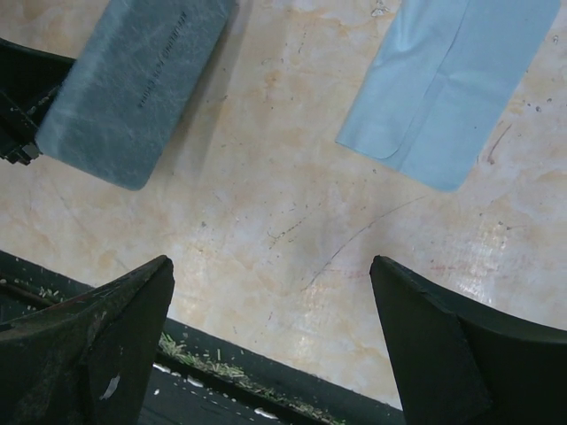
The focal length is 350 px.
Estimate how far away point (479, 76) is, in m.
0.222
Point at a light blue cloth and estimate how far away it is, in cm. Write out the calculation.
Pixel: (449, 65)
Edges: (384, 39), (507, 100)
Size in the image = sqrt((507 - 384)**2 + (100 - 39)**2) = 137 px
Physical size ~ 9.0 cm
Depth = focal length * physical size / size in the image = 350 * 9.0 / 137 = 23.0 cm
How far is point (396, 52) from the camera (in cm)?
23.6
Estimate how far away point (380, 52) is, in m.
0.239
